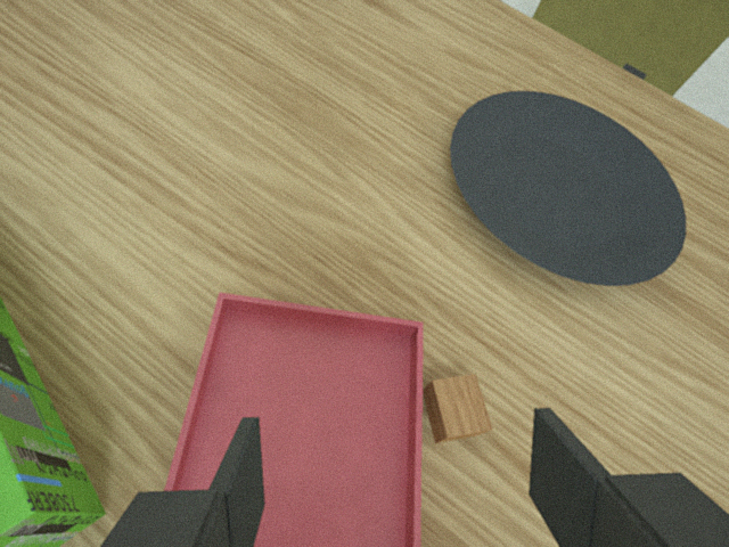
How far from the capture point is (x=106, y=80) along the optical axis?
1.339ft

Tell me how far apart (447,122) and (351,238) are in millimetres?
189

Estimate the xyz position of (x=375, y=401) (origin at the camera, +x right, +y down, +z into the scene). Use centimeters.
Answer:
(0.8, 8.9, 30.4)

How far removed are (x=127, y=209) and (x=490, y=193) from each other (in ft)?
1.039

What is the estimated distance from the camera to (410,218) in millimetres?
392

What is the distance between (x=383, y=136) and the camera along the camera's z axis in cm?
43.7

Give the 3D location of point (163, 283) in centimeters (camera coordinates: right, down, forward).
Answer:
(-14.8, 0.7, 32.2)

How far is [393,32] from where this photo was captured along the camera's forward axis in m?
0.526

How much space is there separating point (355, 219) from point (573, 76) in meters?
0.375

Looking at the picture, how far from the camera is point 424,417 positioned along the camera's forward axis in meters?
0.307

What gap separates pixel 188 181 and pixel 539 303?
0.315 meters

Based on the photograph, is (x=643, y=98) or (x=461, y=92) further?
(x=643, y=98)

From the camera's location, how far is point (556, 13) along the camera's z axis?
6.841ft

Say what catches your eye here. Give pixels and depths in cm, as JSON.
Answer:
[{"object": "tray", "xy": [313, 419], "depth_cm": 29.1}, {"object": "plate", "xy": [568, 188], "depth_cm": 44.1}, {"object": "block", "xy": [456, 408], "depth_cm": 28.8}]

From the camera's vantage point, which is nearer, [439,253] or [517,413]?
[517,413]

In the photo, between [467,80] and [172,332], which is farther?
[467,80]

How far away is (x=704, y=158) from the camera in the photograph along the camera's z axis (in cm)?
51.2

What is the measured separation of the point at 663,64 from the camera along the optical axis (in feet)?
6.480
